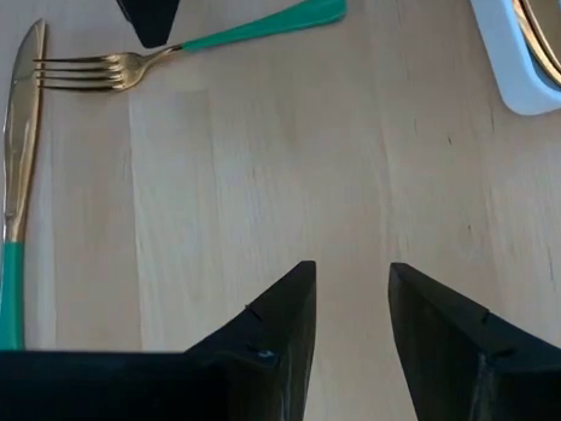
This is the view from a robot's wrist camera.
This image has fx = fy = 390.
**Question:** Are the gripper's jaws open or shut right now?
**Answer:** They're open.

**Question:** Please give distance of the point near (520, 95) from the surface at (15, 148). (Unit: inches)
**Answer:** The distance is about 10.6 in.

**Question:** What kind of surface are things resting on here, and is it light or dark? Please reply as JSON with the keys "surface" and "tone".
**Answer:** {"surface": "wood", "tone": "light"}

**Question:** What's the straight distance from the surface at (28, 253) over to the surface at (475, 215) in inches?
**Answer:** approx 9.5 in

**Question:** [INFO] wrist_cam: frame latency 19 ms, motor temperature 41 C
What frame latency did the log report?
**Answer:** The log reported a frame latency of 19 ms.

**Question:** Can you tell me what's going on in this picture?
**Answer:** A gripper's dark jaws reach in from the bottom of the view over a wooden surface. A gold-coloured fork and knife with green handles lie towards the upper left, and part of a light blue container with something gold in it shows at the top right.

